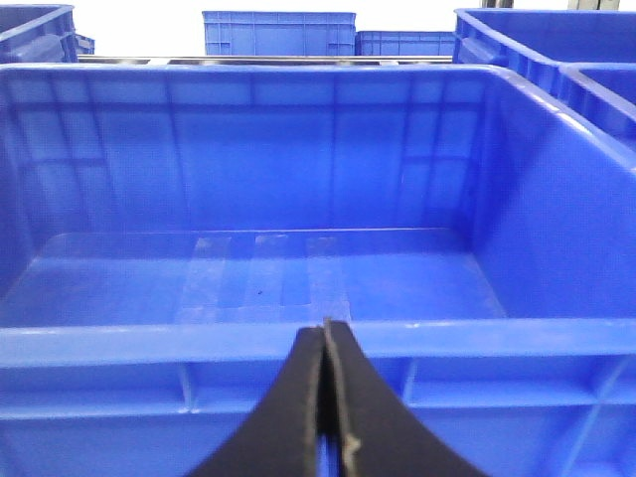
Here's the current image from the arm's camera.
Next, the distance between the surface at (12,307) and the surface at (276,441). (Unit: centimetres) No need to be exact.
~38 centimetres.
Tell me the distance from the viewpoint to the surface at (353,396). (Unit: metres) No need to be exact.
~0.08 metres.
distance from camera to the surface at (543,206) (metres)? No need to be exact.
~0.32 metres.
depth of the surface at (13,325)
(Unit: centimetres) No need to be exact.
~36 centimetres.
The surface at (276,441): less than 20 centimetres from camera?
Yes.
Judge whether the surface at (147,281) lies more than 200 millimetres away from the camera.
Yes.
